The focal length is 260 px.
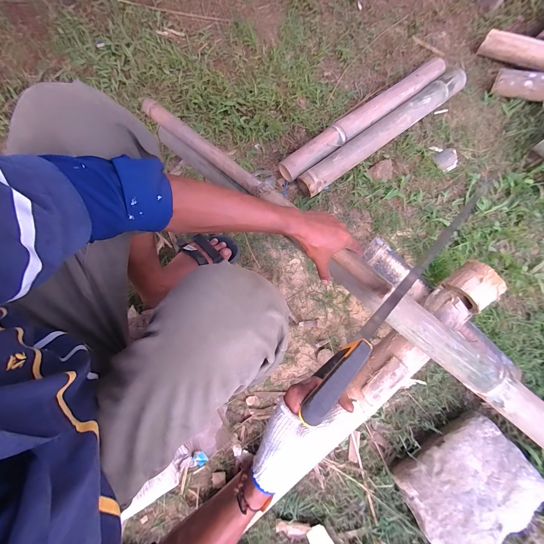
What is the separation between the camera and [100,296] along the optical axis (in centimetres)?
38.3

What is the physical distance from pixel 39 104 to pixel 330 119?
0.757m

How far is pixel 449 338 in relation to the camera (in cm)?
46.1

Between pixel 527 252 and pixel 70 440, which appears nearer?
pixel 70 440

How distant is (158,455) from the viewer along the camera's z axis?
0.289m

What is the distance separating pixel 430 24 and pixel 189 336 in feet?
4.406

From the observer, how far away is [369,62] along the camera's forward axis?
0.891m

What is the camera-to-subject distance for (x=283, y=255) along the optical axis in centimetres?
75.9

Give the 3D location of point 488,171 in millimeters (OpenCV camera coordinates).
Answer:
(664, -306, 805)

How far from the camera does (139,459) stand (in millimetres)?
276

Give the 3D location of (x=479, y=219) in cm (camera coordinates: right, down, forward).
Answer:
(59.2, -14.9, 75.0)

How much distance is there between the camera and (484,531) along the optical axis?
50.5 centimetres

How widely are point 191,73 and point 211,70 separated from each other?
6.3cm

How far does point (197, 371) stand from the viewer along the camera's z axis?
221 mm

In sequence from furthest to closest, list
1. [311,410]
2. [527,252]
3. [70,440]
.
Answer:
[527,252], [311,410], [70,440]

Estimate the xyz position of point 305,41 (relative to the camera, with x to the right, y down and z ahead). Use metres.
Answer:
(0.114, -0.786, 0.897)

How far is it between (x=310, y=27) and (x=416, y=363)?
1123 millimetres

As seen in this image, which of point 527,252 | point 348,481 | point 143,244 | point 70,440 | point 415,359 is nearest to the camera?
point 70,440

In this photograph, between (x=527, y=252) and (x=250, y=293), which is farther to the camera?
(x=527, y=252)

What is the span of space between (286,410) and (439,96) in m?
0.962

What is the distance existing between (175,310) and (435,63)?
1056 mm

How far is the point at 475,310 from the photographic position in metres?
0.557

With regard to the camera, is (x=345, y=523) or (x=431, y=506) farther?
(x=345, y=523)
